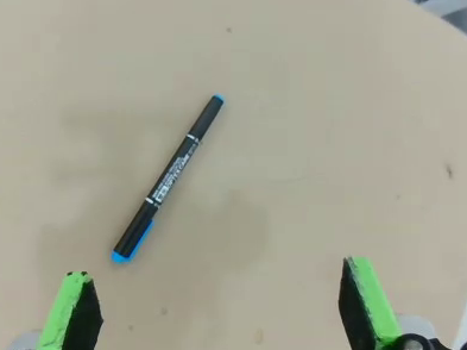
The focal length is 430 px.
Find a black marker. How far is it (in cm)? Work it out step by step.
Pixel: (131, 241)
Opposite edges: (118, 262), (217, 95)
Span in the image = √((217 − 118)² + (262 − 95)²) = 194 px
Actual span ≈ 13.1 cm
Distance = focal length × actual span ÷ span in the image = 430 × 13.1 ÷ 194 = 29.0 cm
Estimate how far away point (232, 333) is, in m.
0.284
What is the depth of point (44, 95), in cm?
28.5
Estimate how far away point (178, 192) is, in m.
0.288
